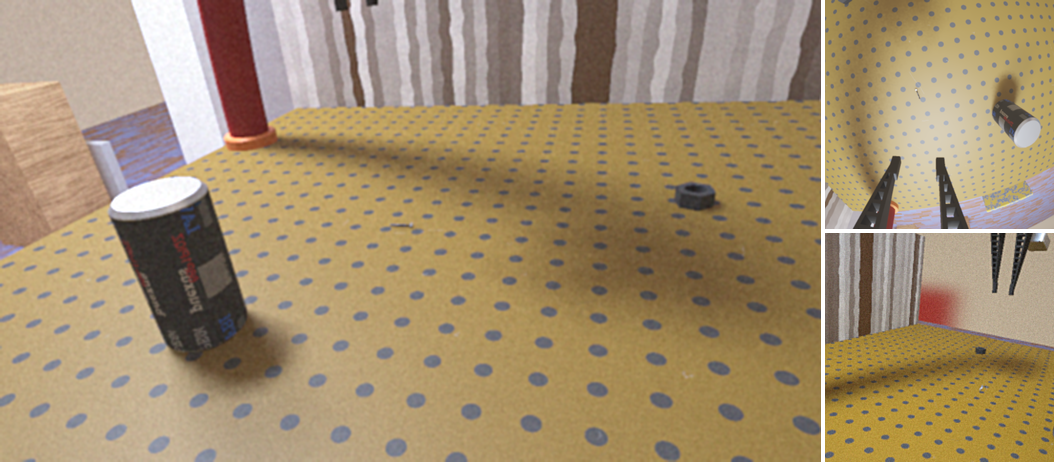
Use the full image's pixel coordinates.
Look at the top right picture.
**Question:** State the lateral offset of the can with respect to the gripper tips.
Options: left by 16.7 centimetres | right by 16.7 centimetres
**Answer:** right by 16.7 centimetres

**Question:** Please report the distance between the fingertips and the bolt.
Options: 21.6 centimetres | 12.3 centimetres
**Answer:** 21.6 centimetres

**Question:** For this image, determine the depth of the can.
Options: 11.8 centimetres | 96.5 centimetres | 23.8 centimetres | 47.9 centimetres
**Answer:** 23.8 centimetres

